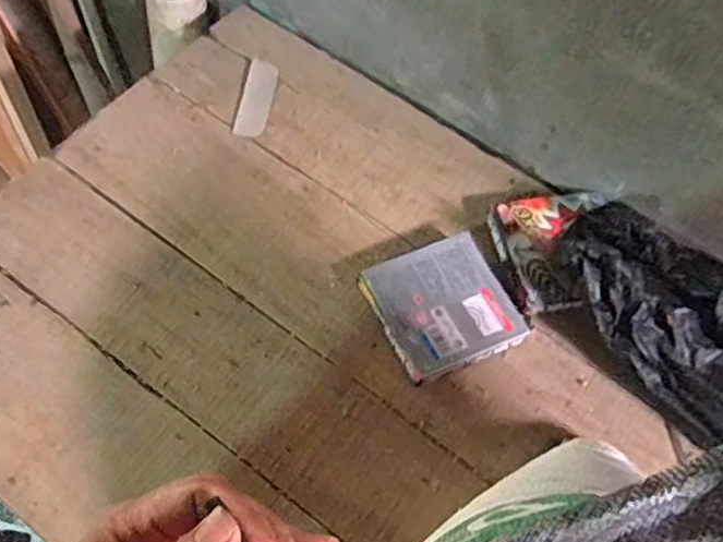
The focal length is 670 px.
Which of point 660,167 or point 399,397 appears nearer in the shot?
point 399,397

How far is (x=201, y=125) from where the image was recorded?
839mm

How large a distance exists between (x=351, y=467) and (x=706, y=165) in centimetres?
47.7

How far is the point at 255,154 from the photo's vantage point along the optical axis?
2.732ft

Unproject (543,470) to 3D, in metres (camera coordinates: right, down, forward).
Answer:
(0.167, 0.191, 0.646)

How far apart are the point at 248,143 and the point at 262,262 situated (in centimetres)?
17.4

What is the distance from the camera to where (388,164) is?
2.849 ft

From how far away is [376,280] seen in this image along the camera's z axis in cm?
73.7

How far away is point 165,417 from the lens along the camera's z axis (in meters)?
0.644

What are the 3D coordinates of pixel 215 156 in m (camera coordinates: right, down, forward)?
(-0.183, -0.138, 0.818)

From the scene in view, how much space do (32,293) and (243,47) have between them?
1.467 feet

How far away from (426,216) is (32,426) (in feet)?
1.665

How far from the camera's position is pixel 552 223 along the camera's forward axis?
82.4 cm

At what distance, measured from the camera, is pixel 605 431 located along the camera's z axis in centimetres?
73.3

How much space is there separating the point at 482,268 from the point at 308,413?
0.839 ft

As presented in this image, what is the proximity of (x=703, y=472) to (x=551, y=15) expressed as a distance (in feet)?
1.684

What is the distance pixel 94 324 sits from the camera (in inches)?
26.71

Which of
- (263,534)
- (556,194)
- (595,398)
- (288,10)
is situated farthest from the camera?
(288,10)

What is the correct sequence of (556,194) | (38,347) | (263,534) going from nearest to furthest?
(263,534) < (38,347) < (556,194)

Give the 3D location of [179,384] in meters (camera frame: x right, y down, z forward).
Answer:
(-0.191, 0.119, 0.665)

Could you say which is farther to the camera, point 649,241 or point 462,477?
point 649,241

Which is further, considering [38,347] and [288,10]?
[288,10]

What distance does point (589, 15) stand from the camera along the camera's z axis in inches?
28.68
